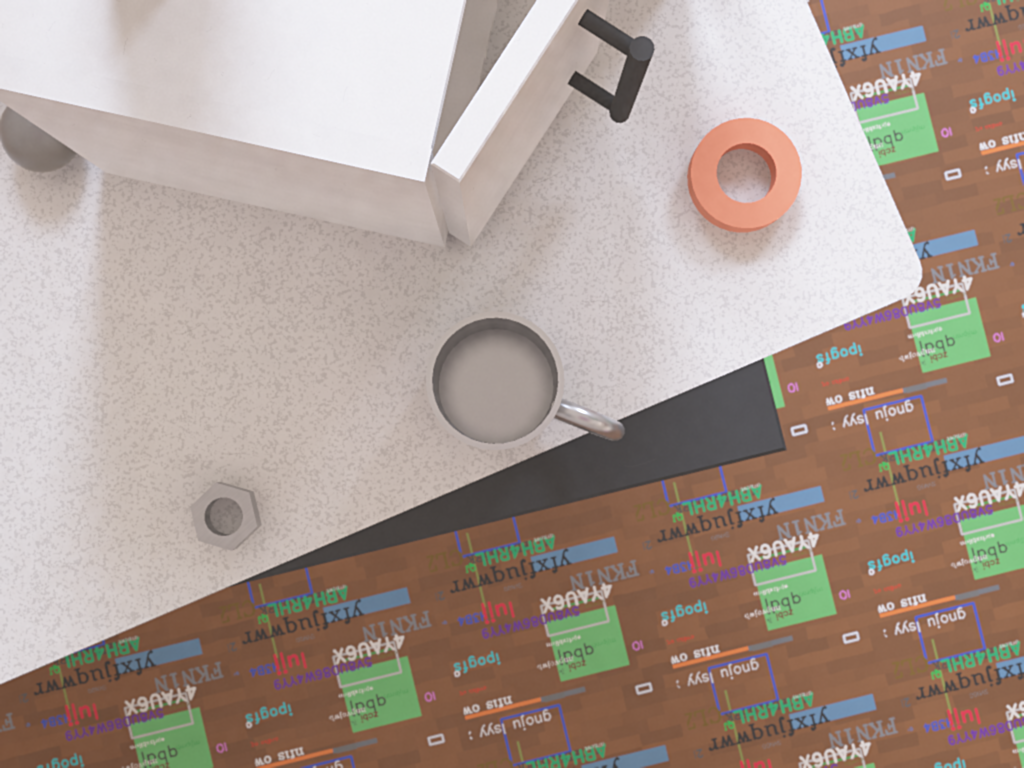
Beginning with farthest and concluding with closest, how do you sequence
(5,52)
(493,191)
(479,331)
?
(479,331), (493,191), (5,52)

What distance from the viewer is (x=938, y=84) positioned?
161.4cm

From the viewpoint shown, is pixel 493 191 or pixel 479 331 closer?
pixel 493 191

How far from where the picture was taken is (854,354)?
63.17 inches

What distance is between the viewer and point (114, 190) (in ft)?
2.988

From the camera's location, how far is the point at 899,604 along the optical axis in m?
1.597

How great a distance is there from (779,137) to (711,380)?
5.29 inches

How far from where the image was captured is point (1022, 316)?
5.270 feet

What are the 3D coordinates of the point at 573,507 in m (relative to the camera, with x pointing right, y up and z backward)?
(0.058, -0.117, -1.598)

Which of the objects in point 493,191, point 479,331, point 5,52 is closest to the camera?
point 5,52

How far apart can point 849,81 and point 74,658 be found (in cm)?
91.9

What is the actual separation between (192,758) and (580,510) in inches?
17.11

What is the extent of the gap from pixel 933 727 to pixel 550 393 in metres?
0.848

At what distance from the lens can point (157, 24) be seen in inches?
26.87

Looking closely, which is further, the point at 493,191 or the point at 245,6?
the point at 493,191

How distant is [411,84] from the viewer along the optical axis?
2.238 ft

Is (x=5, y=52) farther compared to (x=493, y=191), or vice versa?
(x=493, y=191)

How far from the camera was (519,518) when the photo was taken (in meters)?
1.598

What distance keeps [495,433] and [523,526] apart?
0.703 m

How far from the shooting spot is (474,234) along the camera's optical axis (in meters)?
0.883

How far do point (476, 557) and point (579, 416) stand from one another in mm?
783

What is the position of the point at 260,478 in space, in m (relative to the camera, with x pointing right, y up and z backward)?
(-0.135, -0.051, -0.906)

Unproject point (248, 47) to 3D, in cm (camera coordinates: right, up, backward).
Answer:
(-10.7, 13.6, -68.2)
